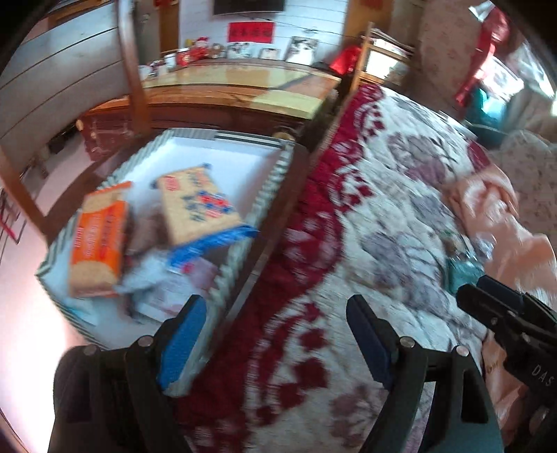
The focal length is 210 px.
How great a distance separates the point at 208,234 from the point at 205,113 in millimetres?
592

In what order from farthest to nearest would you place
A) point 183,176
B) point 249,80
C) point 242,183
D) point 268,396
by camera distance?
point 249,80 > point 242,183 > point 183,176 > point 268,396

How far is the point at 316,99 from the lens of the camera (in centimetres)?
54.1

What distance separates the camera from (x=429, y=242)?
0.263m

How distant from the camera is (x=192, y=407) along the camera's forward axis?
132 millimetres

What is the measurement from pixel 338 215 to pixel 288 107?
36.4 centimetres

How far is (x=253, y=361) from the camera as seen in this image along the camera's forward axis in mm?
168

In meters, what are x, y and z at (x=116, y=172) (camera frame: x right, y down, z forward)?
(-0.227, -0.097, 0.232)

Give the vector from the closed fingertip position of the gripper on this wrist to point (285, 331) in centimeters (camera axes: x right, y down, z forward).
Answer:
(1.0, 4.9, 5.4)

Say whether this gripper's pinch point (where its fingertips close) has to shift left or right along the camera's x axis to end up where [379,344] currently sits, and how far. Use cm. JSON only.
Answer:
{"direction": "right", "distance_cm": 4.1}

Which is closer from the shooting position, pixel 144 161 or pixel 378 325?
pixel 378 325

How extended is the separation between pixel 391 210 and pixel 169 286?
11.97 inches

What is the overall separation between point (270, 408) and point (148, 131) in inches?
21.37

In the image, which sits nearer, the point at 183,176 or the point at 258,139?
the point at 183,176

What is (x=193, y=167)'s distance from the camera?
0.211 metres

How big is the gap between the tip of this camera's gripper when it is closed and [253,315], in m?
0.080

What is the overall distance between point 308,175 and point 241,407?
328mm

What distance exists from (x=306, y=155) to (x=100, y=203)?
312 millimetres

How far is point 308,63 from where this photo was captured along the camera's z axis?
1.347 meters

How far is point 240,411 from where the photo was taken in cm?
13.3

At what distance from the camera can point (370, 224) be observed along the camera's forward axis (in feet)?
0.879

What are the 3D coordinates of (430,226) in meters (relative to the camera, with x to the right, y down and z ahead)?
(0.257, -0.024, 0.288)

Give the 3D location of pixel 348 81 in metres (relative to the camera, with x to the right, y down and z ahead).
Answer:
(0.492, -1.076, 1.092)

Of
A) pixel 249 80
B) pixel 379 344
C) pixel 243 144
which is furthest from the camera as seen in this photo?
pixel 249 80

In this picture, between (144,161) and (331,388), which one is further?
(144,161)

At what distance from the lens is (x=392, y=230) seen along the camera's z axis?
265 millimetres

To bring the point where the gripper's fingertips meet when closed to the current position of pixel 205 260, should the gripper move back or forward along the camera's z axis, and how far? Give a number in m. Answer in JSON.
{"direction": "forward", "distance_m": 0.044}
